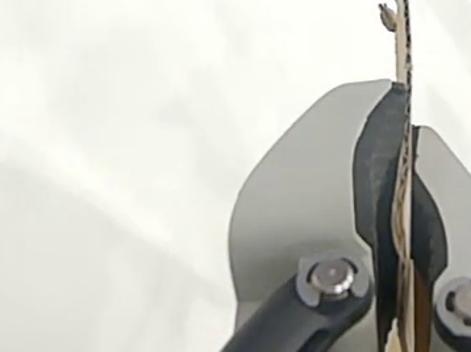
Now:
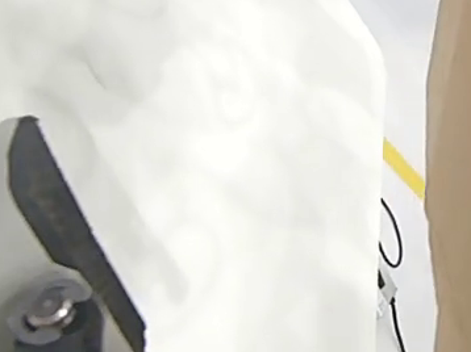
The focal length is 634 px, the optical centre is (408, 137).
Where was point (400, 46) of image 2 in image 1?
out of view
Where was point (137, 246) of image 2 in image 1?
hidden
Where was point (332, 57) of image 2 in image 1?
[460, 66]
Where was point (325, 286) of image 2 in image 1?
hidden
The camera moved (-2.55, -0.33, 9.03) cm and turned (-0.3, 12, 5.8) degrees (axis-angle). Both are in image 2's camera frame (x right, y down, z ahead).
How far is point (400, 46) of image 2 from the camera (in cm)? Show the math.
Same point in image 1: out of view, so can't triangulate
Depth by eye: about 260.2 cm
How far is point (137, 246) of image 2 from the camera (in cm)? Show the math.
Same point in image 1: hidden, so can't triangulate
Depth by eye: about 31.8 cm
